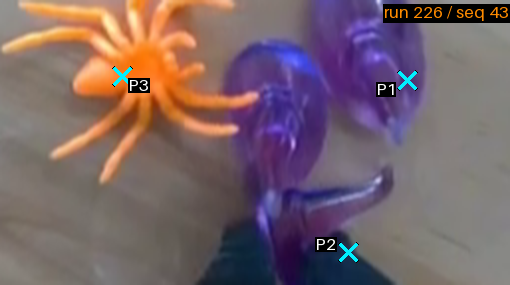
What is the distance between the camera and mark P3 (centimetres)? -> 9.0 centimetres or so.
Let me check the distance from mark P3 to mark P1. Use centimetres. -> Around 4.0 centimetres, point to point.
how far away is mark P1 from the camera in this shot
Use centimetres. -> It's 9.2 centimetres away.
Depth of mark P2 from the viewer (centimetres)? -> Roughly 9.6 centimetres from the viewpoint.
